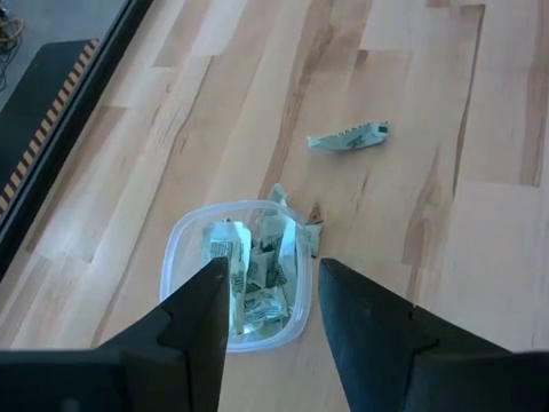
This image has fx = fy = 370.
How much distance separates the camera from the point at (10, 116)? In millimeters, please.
1940

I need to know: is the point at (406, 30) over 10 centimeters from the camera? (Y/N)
Y.

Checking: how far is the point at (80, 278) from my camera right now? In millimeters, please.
300

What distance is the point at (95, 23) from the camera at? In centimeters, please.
210

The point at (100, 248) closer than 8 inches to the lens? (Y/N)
N.

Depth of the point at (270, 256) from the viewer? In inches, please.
8

